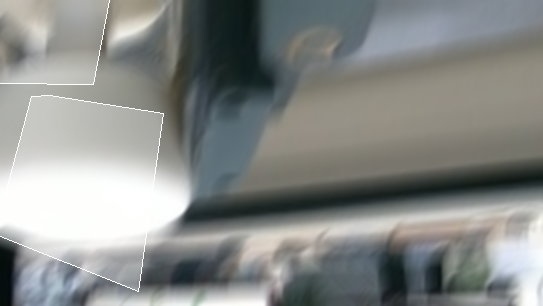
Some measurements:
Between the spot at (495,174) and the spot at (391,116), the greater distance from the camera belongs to the spot at (391,116).
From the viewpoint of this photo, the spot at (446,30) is 2.33 meters away.
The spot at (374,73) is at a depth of 1.71 meters.
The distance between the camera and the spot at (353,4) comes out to 0.07 meters.
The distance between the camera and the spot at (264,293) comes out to 1.87 meters.
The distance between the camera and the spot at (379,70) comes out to 1.71 meters.
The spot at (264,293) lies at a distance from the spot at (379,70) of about 0.70 meters.
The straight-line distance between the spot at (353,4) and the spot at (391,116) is 1.63 meters.
